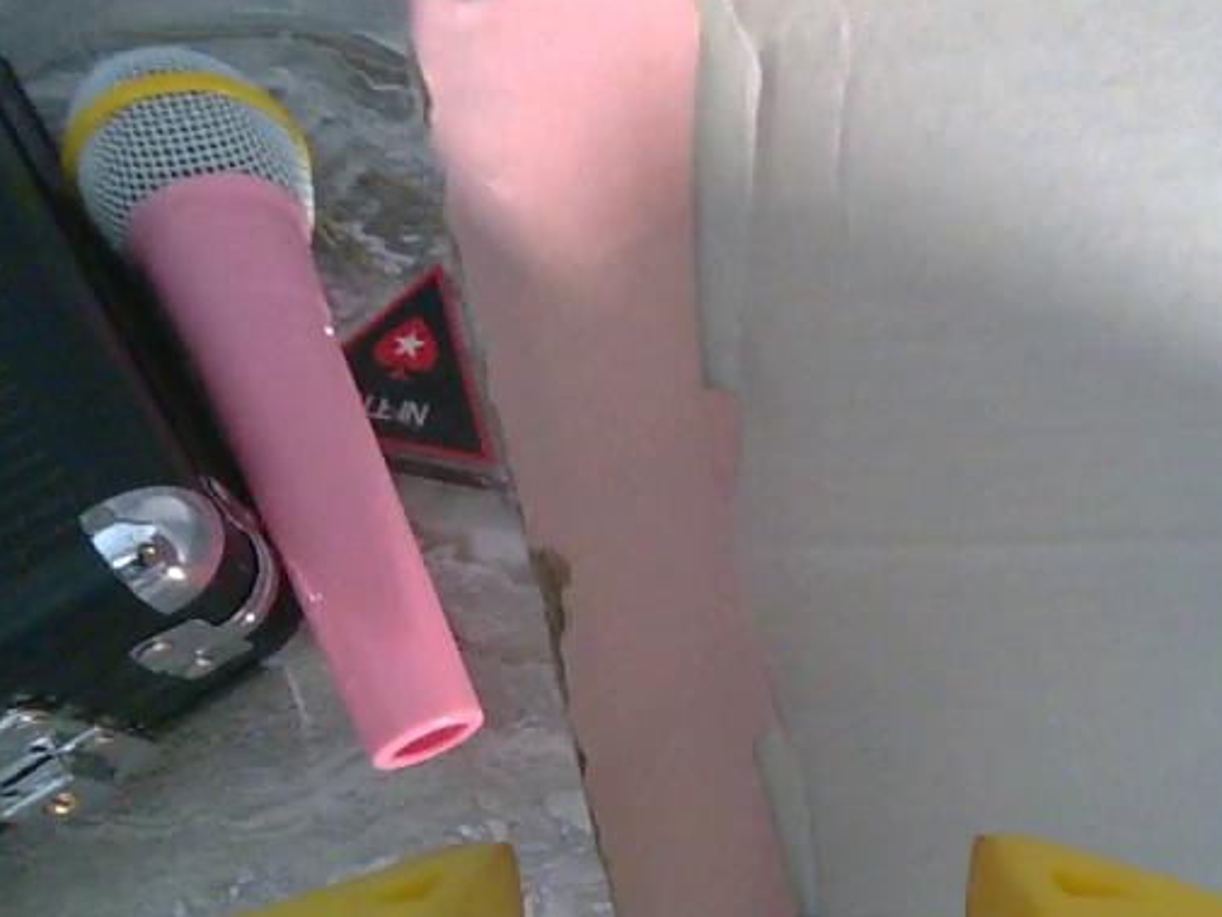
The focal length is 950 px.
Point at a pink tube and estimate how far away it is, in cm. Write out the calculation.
Pixel: (221, 243)
Endpoints: (192, 180), (459, 742)
Span in the image = √((459 - 192)² + (742 - 180)²) = 622 px
Physical span ≈ 13.3 cm
Distance = focal length × physical span / span in the image = 950 × 13.3 / 622 = 20.3 cm
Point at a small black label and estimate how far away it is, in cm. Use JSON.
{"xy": [410, 364], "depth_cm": 22.8}
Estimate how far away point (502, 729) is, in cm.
20.4
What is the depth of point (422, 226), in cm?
25.2
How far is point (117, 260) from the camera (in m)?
0.207
